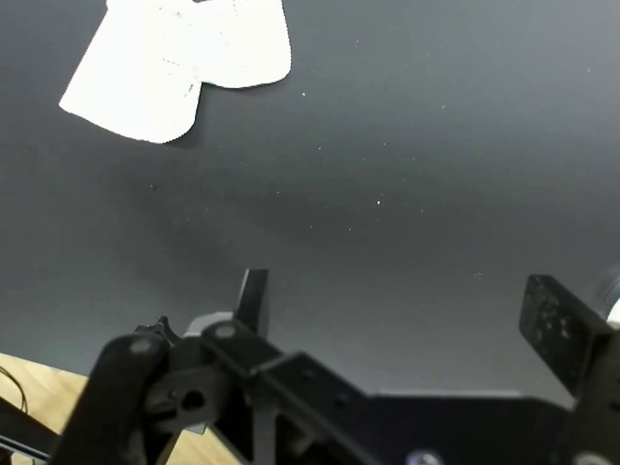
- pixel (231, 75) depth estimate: 50.0 centimetres
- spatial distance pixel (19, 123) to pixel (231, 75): 27.1 centimetres
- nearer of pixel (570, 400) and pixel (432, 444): Pixel (432, 444)
